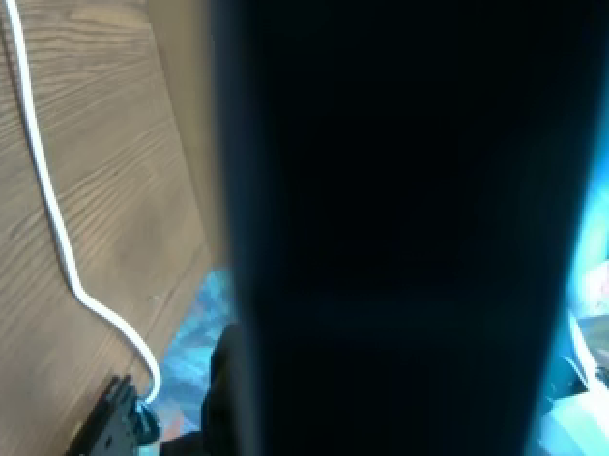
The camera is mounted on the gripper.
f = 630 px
[request] What depth would a depth sensor at the camera report for point (169,298)? Answer in a sentence.
[reply] Looking through the camera, point (169,298) is about 857 mm away.
[request] how far is it point (28,256) to point (169,298)
Answer in a sentence.
[reply] The distance of point (28,256) from point (169,298) is about 311 mm.
[request] Camera distance of point (43,250)? Answer in a sentence.
[reply] In camera coordinates, point (43,250) has a depth of 584 mm.
[request] In three-dimensional space, how far apart are point (43,250) and point (200,339)? Answer in a sentence.
[reply] As the crow flies, point (43,250) to point (200,339) is 568 mm.
[request] Length of the straight line joining point (87,317) and point (149,350)? Answer in a sentence.
[reply] The straight-line distance between point (87,317) and point (149,350) is 128 mm.
[request] How far is point (87,317) from where the picture was taken? Answer in a sentence.
[reply] The picture puts point (87,317) at a depth of 646 mm.
[request] Work out how far point (37,445) is from the camera's viewpoint. Answer in a sentence.
[reply] The estimated depth of point (37,445) from the camera is 538 mm.
